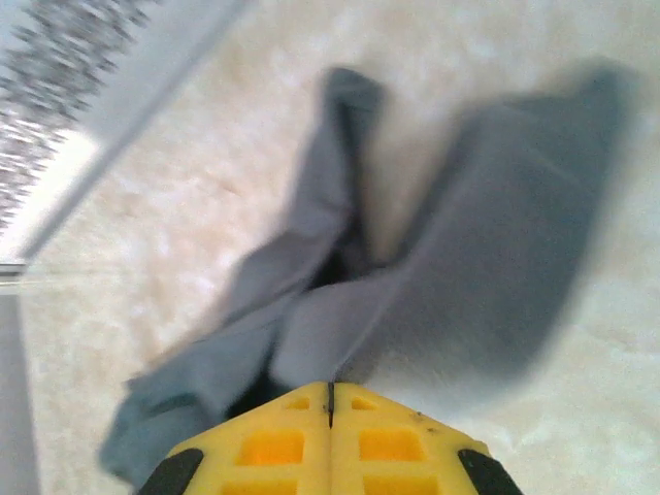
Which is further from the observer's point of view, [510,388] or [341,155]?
[341,155]

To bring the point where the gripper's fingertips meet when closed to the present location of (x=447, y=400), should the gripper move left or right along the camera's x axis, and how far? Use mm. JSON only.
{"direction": "right", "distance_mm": 55}

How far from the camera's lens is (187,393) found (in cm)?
29.9

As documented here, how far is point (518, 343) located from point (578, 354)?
0.91 inches

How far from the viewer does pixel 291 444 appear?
7.1 cm

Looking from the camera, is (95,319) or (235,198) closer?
(235,198)

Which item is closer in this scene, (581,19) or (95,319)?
(581,19)

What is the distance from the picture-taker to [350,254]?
0.234 meters

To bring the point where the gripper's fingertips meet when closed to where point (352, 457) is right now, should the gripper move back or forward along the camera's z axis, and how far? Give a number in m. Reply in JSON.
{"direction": "back", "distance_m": 0.032}

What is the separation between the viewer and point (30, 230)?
56.1 centimetres

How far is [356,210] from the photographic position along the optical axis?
0.773ft

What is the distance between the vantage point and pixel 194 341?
1.097ft

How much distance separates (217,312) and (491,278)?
21.4cm

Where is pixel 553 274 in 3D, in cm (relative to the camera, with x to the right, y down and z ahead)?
(9.5, 1.0, 17.2)

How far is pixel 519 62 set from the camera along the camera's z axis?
18.5 cm

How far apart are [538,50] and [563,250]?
0.297 feet

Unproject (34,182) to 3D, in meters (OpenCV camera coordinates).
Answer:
(-0.347, -0.082, 0.471)

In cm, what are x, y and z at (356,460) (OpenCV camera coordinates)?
(0.4, 3.1, 6.0)

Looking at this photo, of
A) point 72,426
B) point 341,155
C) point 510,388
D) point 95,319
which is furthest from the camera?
point 72,426

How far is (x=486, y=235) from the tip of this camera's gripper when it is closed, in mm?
119

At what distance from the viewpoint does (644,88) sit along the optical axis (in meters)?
0.157

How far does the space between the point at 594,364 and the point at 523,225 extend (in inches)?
2.51

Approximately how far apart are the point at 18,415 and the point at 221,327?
51.4cm

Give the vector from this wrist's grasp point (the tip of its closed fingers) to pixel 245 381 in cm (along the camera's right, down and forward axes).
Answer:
(-5.6, 4.9, 17.1)

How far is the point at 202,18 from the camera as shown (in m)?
0.333

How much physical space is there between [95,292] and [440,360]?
0.411 m

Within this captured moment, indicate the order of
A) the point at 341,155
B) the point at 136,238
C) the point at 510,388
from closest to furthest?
the point at 510,388 < the point at 341,155 < the point at 136,238
